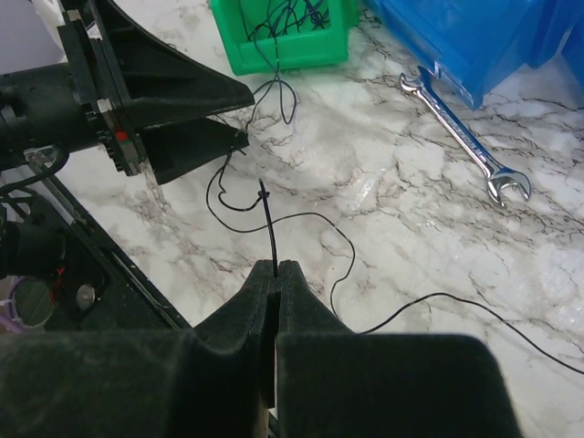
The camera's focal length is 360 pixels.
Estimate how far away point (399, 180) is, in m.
0.310
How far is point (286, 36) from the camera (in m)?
0.327
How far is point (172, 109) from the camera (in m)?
0.218
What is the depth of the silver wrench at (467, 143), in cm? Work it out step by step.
True size ≈ 13.7 cm
Opposite edges: (402, 73), (508, 187)
Size in the image = √((508 - 402)² + (187 - 73)²) = 156 px
Depth = focal length × true size / size in the image = 360 × 13.7 / 156 = 31.6 cm
